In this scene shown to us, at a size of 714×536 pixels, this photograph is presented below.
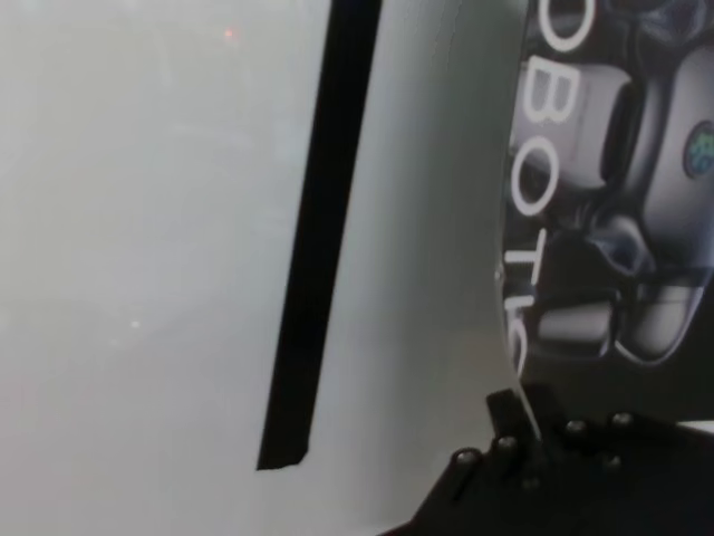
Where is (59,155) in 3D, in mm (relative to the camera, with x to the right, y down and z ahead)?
(-64, -26, 143)

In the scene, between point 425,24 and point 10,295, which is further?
point 425,24

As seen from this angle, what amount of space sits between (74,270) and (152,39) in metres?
0.05

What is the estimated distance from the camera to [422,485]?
0.23 m

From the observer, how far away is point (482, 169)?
0.22 metres

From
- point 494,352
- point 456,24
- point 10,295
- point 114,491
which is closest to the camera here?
point 10,295

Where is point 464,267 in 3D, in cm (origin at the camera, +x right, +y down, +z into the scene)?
(3.3, -0.4, 22.3)

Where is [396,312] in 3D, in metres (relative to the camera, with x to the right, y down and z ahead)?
(0.010, 0.010, 0.211)

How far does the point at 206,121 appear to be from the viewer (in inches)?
6.27

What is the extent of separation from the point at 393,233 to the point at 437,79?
47 mm

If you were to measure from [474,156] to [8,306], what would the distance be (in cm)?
13.7

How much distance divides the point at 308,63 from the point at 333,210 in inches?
1.55

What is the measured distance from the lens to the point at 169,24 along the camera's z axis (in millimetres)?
148

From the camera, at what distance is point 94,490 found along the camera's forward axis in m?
0.17

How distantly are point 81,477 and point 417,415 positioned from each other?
10.6 cm

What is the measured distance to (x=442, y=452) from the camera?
9.22 inches

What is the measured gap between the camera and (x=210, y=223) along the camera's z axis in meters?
0.17

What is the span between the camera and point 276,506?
0.20 metres

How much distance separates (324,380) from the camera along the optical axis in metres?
0.20

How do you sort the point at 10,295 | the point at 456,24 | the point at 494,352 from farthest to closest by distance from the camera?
the point at 494,352
the point at 456,24
the point at 10,295

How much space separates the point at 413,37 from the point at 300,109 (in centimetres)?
4.1

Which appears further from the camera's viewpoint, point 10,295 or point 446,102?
point 446,102

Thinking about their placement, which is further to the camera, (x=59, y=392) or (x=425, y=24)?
(x=425, y=24)
